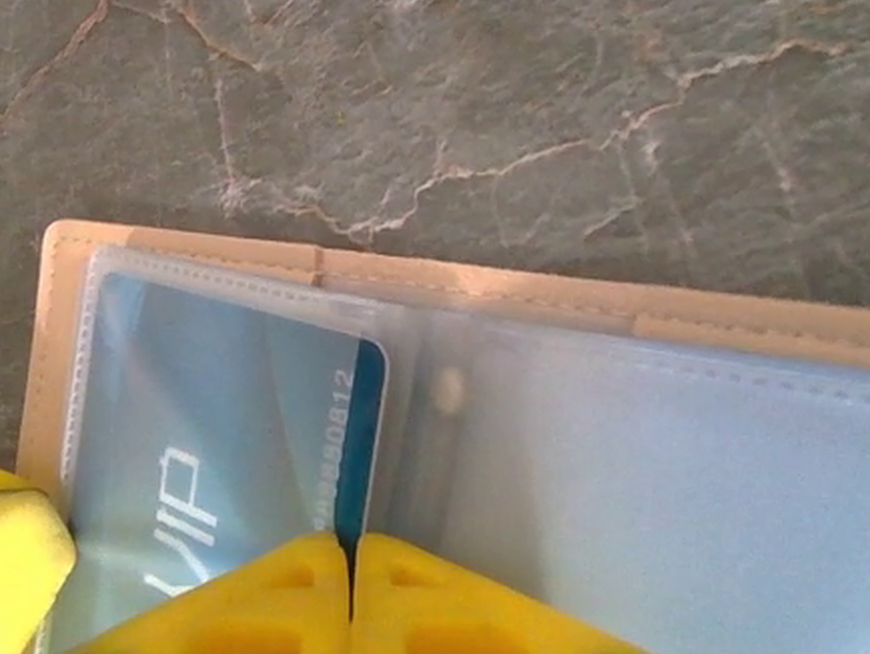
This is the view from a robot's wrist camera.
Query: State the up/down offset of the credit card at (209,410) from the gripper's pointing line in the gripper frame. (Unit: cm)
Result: 0.7 cm up
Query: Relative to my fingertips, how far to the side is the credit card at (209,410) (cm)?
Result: 2.1 cm to the left
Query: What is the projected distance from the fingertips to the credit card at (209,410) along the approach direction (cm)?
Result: Approximately 2.4 cm
